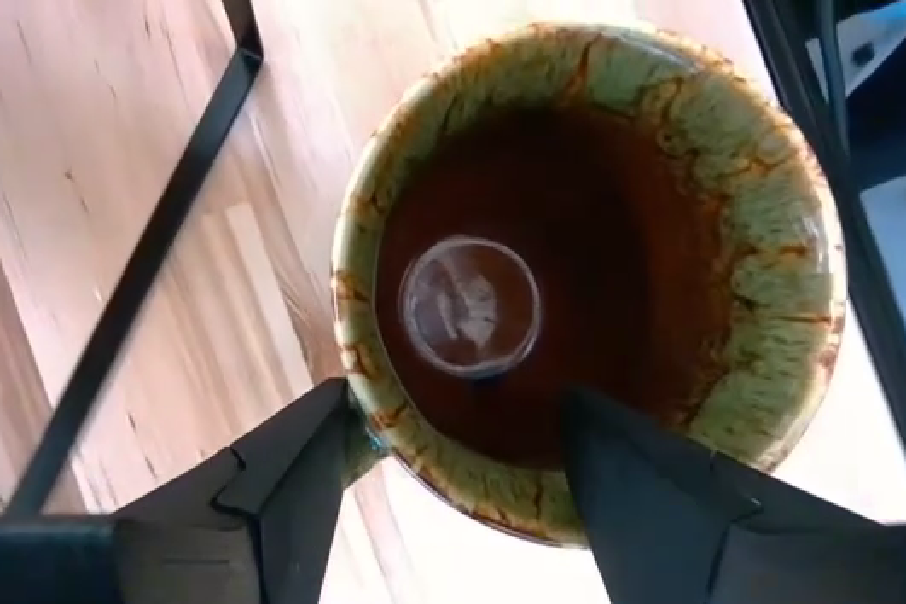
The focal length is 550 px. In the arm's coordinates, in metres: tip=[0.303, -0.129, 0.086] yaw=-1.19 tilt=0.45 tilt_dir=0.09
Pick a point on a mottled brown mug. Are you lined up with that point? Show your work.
Mottled brown mug: pixel (772, 398)
Where the gripper would land: (403, 382)
Offset right in the picture ≈ 0.059 m
Offset up in the picture ≈ 0.002 m
Picture right, in the arm's axes = (cos(yaw), sin(yaw)) = (cos(-1.19), sin(-1.19)) = (0.372, -0.928)
Picture up, in the arm's axes = (-sin(yaw), cos(yaw)) = (0.928, 0.372)
Move = offset right × picture right + offset up × picture up = 0.059 × (0.372, -0.928) + 0.002 × (0.928, 0.372) = (0.024, -0.054) m
Goal = tip + move = (0.303, -0.129) + (0.024, -0.054) = (0.327, -0.183) m
Distance to move = √(0.024² + (-0.054)²) = 0.059 m
Lined up (within 0.02 m)? 0.059 ≥ 0.02, so no
